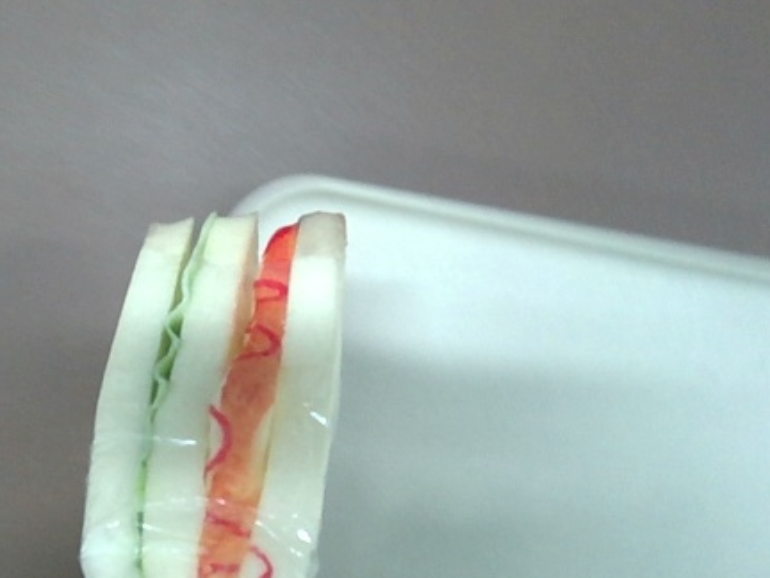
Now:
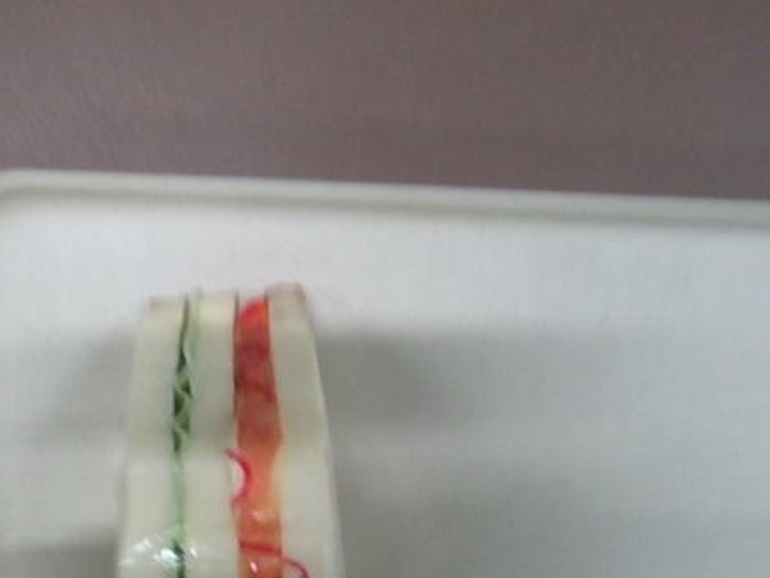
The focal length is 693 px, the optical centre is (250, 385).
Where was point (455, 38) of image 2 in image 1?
[683, 103]
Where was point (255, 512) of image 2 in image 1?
moved
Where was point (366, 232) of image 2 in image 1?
[577, 254]
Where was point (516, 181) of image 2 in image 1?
[711, 228]
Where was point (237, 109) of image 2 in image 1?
[490, 139]
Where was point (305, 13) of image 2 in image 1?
[561, 67]
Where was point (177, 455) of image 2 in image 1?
moved
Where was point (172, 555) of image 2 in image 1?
moved
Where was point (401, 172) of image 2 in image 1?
[616, 208]
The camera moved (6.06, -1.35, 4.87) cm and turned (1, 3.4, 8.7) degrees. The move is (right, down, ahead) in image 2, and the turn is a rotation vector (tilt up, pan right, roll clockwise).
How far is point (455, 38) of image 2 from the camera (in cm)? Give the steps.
Match in image 1: (683, 103)
Lens distortion: small
Corrected for the turn = (683, 103) rotated by (-1, -3.4, -8.7) degrees = (581, 69)
Shift in x = 581 - 455 = 126 px
Pixels from centre = 581 - 250 = 331 px
Depth = (focal length * move right - pixels from centre * move ahead) / shift = (693 * 6.06 - 331 * 4.87) / 126 = (4199.58 - 1611.97) / 126 = 2587.61 / 126 = 20.5 cm
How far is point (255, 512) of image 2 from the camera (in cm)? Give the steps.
Match in image 1: it moved, so can't triangulate
Depth by eye ~ 13.4 cm
